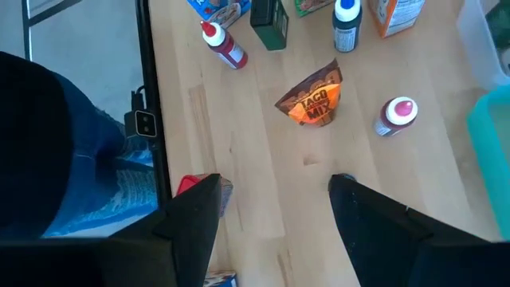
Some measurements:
**If you average the pixel positions of the brown packet at (308, 104) and the red lid at (209, 29), is the result to the left or right of the brown packet at (308, 104)? Return JSON.**
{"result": "left"}

**Gripper shoves the brown packet at (308, 104) sideways, camera view: which way does it go, right or left? Return JSON.**
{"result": "right"}

**Which of the red lid at (209, 29) or the brown packet at (308, 104) survives longer if the picture is cropped downward from its top? Return JSON.**
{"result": "the brown packet"}

